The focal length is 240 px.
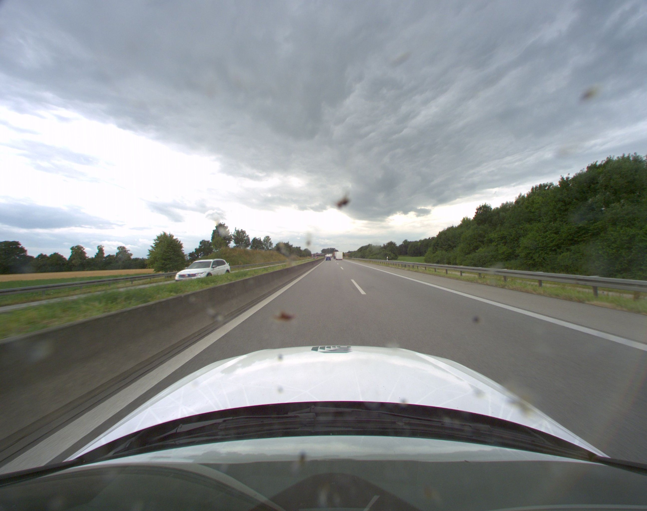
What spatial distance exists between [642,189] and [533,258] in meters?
13.1

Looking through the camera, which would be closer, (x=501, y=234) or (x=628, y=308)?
(x=628, y=308)

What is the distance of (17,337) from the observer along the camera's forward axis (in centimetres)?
231

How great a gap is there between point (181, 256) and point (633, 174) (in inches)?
2531

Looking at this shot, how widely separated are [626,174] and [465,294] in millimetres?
39877

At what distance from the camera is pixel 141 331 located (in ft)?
12.1

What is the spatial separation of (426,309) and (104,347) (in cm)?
669

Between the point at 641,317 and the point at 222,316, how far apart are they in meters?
9.67

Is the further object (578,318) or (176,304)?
(578,318)

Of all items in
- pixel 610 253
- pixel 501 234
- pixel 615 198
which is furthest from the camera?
pixel 501 234

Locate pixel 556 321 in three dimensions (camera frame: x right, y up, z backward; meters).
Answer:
(4.99, -1.46, -5.30)

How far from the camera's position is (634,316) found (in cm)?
561

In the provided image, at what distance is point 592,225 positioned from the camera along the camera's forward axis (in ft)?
103

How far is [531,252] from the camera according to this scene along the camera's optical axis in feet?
121

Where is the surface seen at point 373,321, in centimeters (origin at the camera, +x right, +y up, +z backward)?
(106, -153, -557)

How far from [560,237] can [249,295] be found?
44332 millimetres

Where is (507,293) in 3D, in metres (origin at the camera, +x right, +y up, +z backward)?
(6.67, -1.45, -9.01)

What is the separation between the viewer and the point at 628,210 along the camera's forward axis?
28.0 m

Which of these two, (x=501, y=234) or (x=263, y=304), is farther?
(x=501, y=234)

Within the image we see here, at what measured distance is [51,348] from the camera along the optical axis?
252 centimetres

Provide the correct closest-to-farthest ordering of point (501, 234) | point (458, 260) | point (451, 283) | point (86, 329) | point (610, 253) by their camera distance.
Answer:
point (86, 329)
point (451, 283)
point (610, 253)
point (501, 234)
point (458, 260)

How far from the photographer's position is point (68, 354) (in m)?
2.68

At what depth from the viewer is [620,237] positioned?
2621 centimetres
